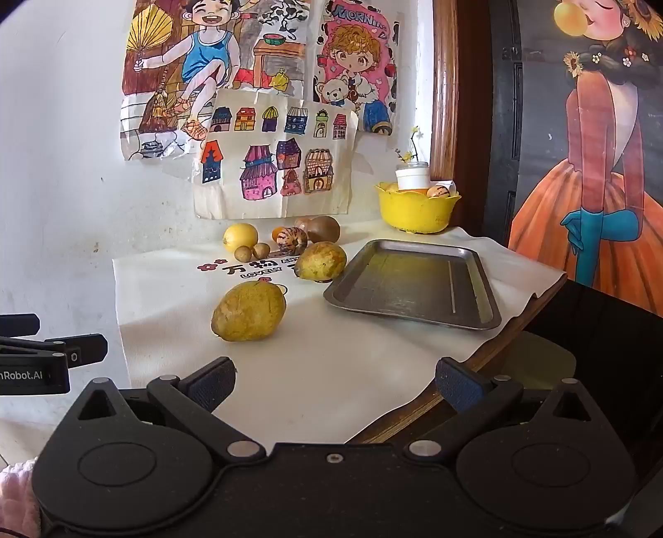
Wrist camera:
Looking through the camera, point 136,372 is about 22.2 centimetres away.
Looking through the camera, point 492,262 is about 54.7 centimetres away.
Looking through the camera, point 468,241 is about 67.9 centimetres away.
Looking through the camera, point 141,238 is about 49.1 centimetres away.
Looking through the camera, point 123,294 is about 35.4 centimetres away.
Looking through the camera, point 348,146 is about 68.7 centimetres away.
